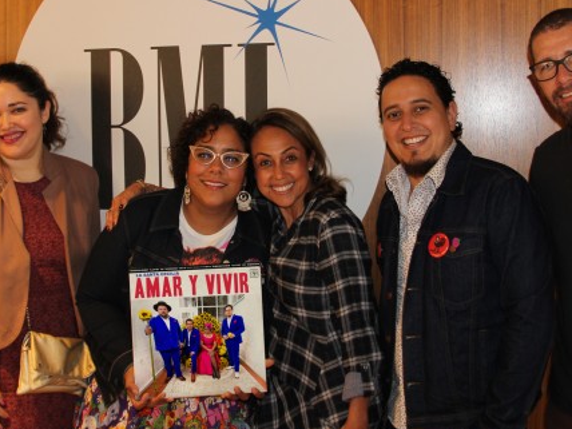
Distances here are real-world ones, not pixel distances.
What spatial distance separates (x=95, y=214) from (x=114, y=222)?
0.79ft

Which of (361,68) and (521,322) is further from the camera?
(361,68)

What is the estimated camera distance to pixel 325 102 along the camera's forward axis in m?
2.67

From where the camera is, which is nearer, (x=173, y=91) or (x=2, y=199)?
(x=2, y=199)

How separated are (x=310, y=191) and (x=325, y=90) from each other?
28.0 inches

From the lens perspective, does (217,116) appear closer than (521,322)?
No

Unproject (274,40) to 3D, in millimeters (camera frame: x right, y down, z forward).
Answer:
(-52, -773, 2680)

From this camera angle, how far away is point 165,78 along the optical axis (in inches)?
109

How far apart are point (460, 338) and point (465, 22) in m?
1.43

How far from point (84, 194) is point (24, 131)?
322 millimetres

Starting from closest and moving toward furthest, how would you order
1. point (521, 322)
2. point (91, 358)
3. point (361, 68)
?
point (521, 322) → point (91, 358) → point (361, 68)

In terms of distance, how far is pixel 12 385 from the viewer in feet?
6.83

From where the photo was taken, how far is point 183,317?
1.95m

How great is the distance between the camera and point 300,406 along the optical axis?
79.0 inches

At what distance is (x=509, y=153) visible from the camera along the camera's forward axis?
267 cm

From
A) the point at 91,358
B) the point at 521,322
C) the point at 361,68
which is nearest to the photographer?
the point at 521,322

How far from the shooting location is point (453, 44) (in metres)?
2.62

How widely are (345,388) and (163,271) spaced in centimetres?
68

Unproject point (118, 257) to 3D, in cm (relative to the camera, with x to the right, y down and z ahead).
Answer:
(-58, 15, 208)

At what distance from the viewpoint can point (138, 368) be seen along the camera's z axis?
1.93 m

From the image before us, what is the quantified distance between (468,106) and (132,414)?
1.84m

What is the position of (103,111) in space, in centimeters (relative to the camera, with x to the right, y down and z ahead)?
(-86, -49, 282)

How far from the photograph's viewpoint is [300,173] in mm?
2115
